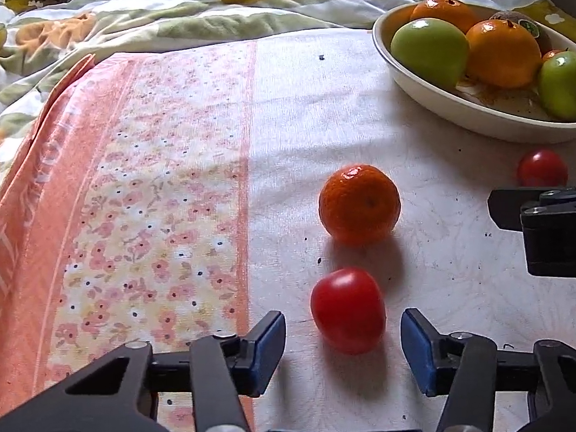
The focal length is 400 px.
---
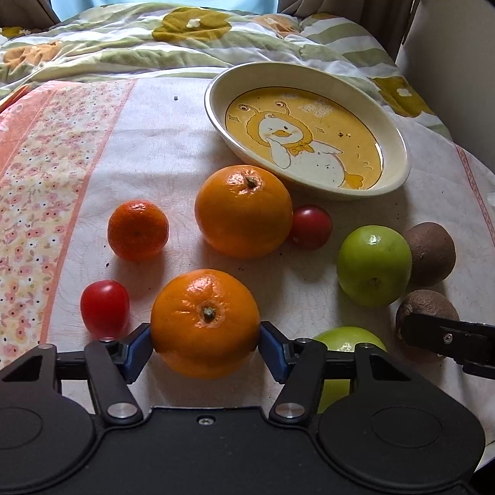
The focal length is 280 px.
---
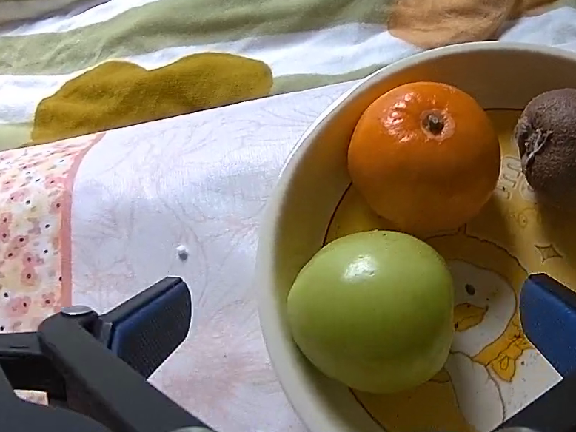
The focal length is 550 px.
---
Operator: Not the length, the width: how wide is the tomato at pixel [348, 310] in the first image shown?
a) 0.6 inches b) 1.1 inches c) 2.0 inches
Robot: b)
